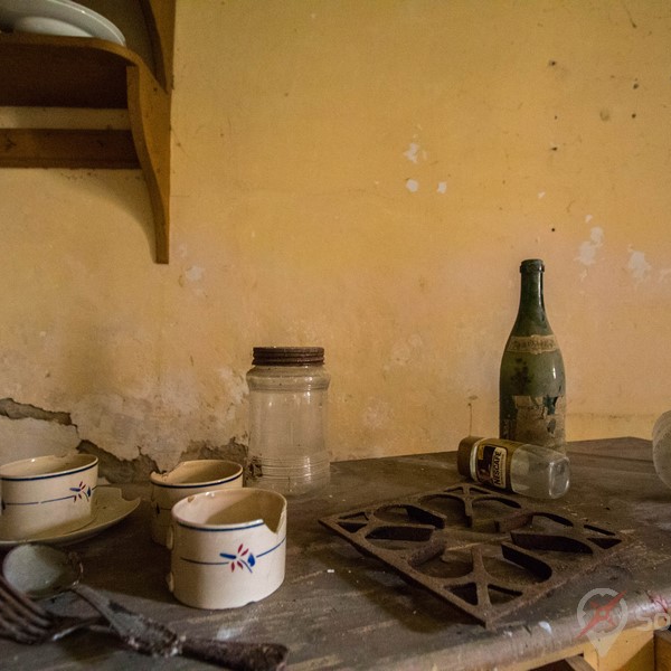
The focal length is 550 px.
Taking its longest dimension, the glass jar measures about 0.209 m.
A grasp on the glass jar requires a jaw opening of about 0.110 m.
In reality, the white ceramic cup at column 227, row 547 is 0.094 m wide.
Going straight from the metal spoon at column 41, row 569 to the rusty iron trivet at column 478, row 546 covers 0.358 m.
Side to side, the width of the green glass bottle is about 0.090 m.
From the viewpoint of this photo, the metal spoon at column 41, row 569 is 0.428 m away.
The longest side of the green glass bottle is approximately 0.263 m.
As for the rusty iron trivet and the glass jar, the farther away is the glass jar.
